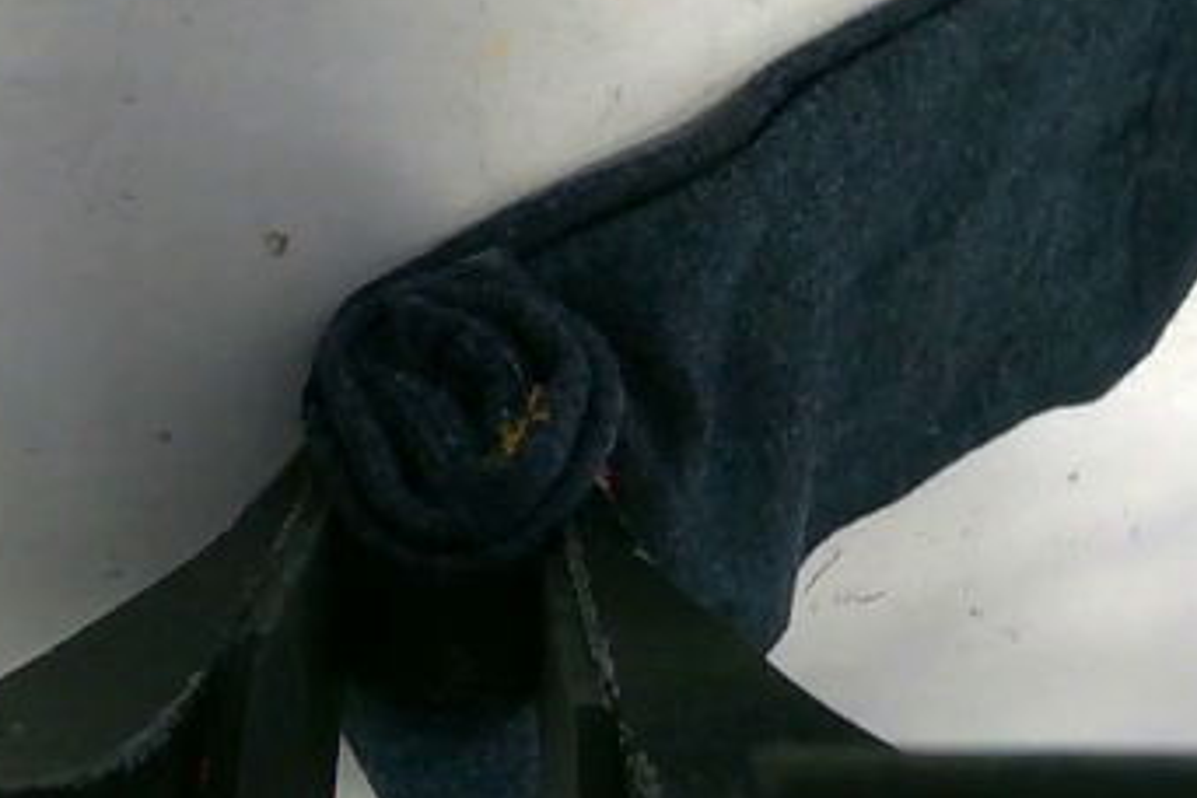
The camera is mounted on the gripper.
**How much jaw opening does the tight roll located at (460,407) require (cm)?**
3.2

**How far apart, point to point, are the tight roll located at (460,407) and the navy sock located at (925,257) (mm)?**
73

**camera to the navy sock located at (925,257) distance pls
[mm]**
177

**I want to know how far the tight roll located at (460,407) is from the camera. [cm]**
13.8

